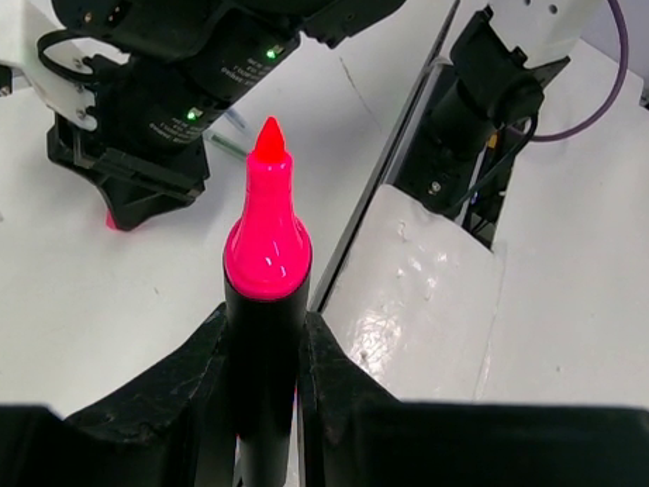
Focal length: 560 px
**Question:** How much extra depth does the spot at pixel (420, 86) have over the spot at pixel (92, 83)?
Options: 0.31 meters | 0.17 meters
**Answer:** 0.31 meters

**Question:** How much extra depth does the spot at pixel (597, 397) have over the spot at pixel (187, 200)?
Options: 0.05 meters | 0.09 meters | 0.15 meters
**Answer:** 0.15 meters

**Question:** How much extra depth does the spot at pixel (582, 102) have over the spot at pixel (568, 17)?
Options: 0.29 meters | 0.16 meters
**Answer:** 0.29 meters

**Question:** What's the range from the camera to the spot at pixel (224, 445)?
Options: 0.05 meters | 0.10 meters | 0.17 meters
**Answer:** 0.10 meters

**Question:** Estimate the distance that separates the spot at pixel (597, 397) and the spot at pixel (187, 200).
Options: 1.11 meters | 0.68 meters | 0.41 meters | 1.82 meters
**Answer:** 0.41 meters

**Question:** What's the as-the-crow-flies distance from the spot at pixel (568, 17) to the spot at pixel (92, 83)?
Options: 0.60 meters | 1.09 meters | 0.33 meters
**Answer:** 0.33 meters

